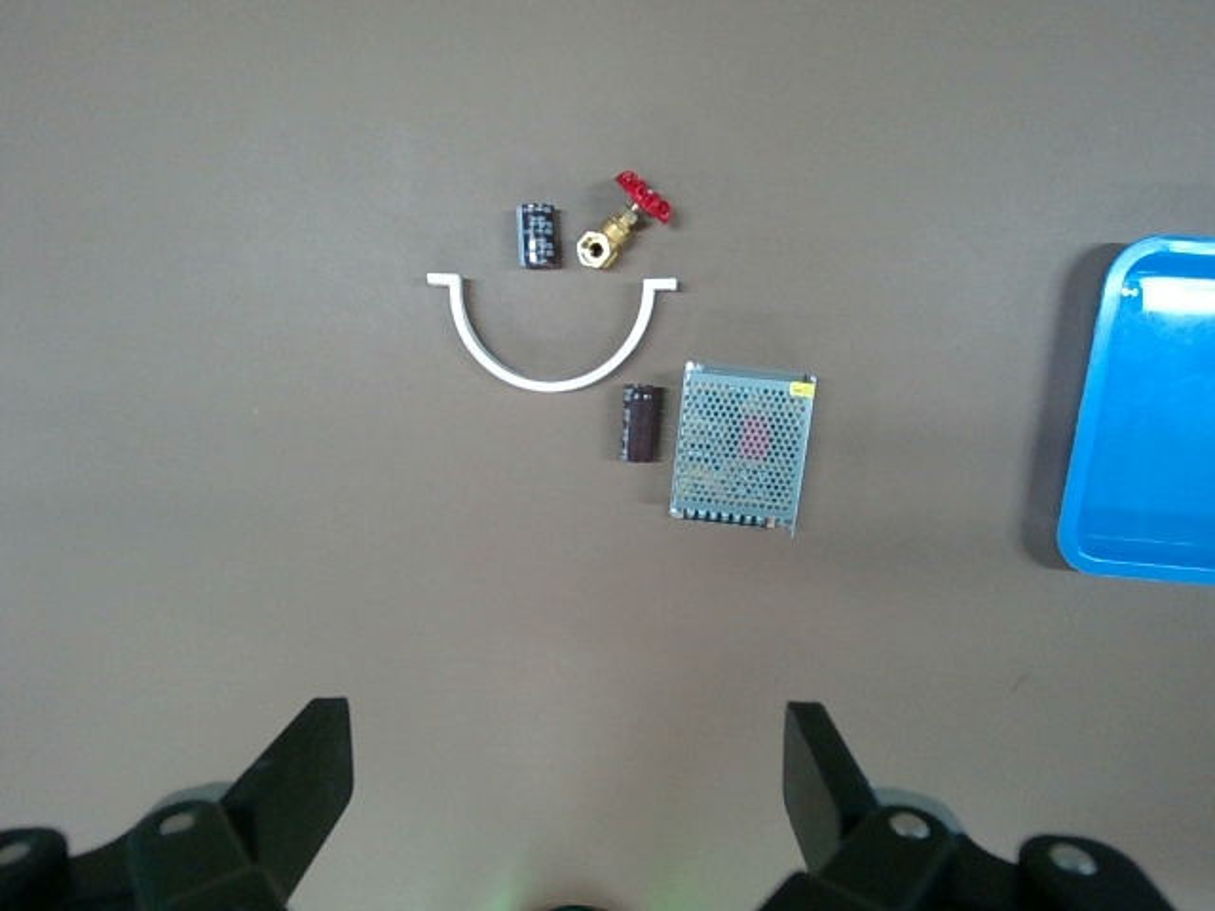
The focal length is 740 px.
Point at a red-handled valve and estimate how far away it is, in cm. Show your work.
Pixel: (600, 245)
Edges: (583, 264), (651, 190)
Apparent size = √((651 − 583)² + (264 − 190)²) = 100 px
Actual size ≈ 7.4 cm
Depth = focal length × actual size / apparent size = 740 × 7.4 / 100 = 54.8 cm
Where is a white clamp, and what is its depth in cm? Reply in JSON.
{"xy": [445, 279], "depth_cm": 58.1}
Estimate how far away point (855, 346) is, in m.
0.595
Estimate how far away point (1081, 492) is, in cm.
57.6
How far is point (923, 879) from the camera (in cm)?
9.3
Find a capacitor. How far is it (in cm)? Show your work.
Pixel: (642, 399)
Edges: (640, 462), (643, 386)
Apparent size = √((643 − 640)² + (462 − 386)²) = 76 px
Actual size ≈ 6.1 cm
Depth = focal length × actual size / apparent size = 740 × 6.1 / 76 = 59.4 cm
